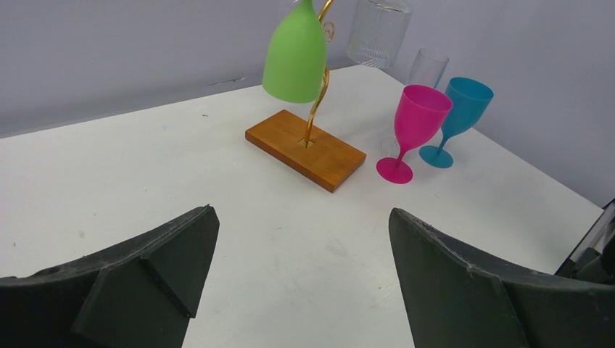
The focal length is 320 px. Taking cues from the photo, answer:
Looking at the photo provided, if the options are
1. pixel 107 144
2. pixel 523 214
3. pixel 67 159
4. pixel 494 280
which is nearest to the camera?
pixel 494 280

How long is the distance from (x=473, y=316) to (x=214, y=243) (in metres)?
0.111

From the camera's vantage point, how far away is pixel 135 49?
61.1cm

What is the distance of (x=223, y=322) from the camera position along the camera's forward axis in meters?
0.373

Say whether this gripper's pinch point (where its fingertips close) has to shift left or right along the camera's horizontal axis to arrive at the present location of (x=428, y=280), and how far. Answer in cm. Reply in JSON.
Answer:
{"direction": "right", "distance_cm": 4.1}

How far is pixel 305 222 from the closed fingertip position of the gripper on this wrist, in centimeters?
35.5

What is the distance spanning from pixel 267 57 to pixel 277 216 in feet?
0.776

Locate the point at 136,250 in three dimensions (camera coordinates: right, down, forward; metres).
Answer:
(-0.050, 0.021, 0.089)

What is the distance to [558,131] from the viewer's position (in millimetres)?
700

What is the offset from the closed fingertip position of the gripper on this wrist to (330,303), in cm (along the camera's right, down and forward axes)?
(2.9, 14.8, 26.2)

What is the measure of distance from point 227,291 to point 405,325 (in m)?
0.234

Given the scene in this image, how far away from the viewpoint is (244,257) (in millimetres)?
439

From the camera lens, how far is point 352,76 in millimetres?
901

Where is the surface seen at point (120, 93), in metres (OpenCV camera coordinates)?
(-0.397, -0.174, 0.648)

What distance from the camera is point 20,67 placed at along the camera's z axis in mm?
522

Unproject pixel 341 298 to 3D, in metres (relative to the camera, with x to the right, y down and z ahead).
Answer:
(0.039, 0.161, 0.419)

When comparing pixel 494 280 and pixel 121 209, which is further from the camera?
pixel 121 209

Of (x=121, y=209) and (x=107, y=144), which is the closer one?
(x=121, y=209)

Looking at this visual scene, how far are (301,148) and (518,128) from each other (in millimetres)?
554

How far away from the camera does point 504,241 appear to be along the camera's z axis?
538mm

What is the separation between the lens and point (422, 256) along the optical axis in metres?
0.102

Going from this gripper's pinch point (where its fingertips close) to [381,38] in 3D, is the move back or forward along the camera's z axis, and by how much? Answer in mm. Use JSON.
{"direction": "forward", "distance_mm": 224}

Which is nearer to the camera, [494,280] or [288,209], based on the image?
[494,280]

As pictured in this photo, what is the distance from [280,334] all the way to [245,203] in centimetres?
21.0

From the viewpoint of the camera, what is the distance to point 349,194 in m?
0.558

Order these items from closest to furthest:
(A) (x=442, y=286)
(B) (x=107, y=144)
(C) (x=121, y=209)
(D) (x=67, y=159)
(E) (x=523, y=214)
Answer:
(A) (x=442, y=286) → (C) (x=121, y=209) → (D) (x=67, y=159) → (B) (x=107, y=144) → (E) (x=523, y=214)

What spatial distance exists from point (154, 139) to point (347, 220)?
383 millimetres
